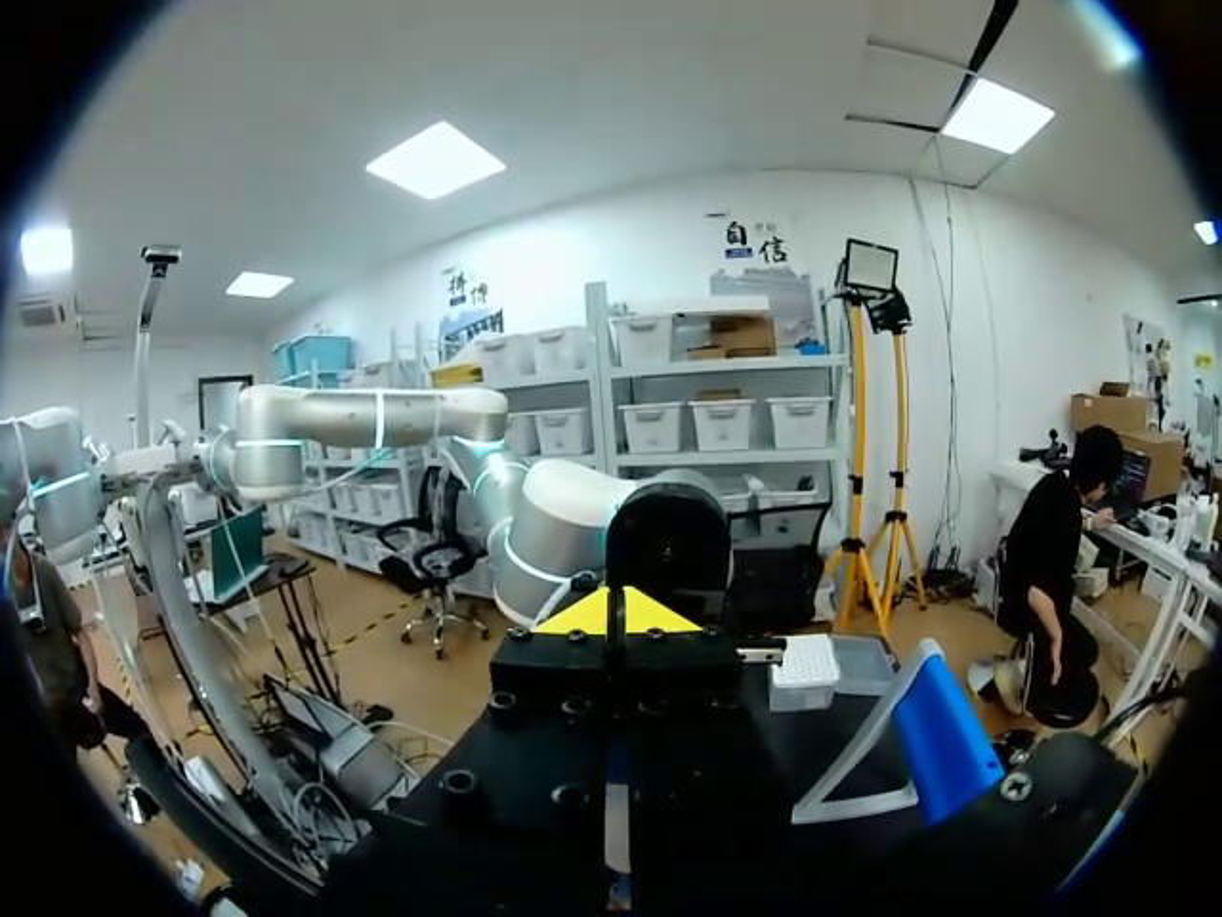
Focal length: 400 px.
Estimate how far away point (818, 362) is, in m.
1.581
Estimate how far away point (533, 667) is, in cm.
7.8
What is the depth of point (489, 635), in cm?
198.6
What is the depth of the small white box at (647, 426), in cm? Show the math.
Physical span ≈ 24.7 cm
Opposite edges: (625, 426), (678, 426)
Apparent span = 678 − 625 = 53 px
Distance = focal length × physical span / apparent span = 400 × 24.7 / 53 = 186.4 cm
